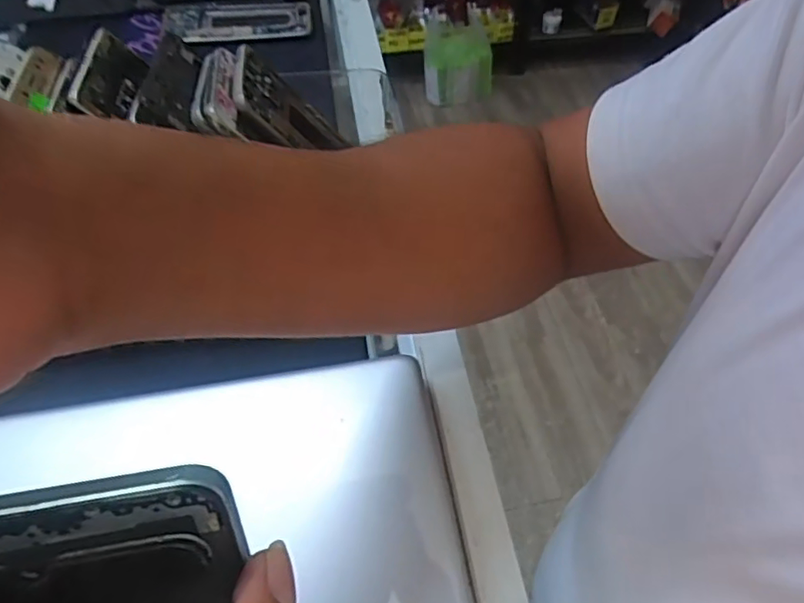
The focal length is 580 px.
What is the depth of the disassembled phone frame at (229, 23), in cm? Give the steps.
Endpoints: (163, 24), (312, 20)
True size ≈ 15.9 cm
Size in the image = √((312 − 163)² + (24 − 20)²) = 149 px
Distance = focal length × true size / size in the image = 580 × 15.9 / 149 = 61.9 cm
